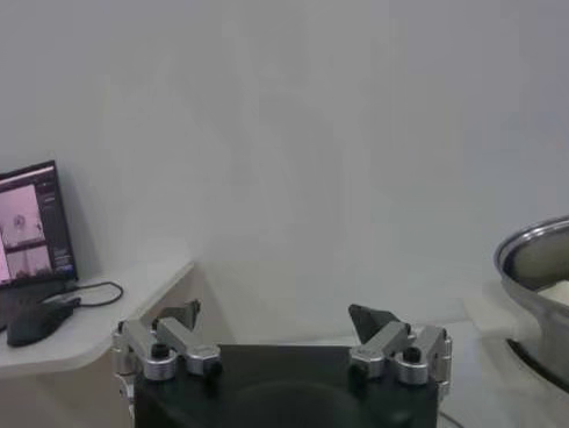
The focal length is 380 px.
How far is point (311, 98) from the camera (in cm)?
68.0
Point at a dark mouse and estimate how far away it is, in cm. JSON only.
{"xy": [38, 321], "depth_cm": 53.2}
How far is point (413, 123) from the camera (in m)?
0.65
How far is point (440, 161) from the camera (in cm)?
65.1
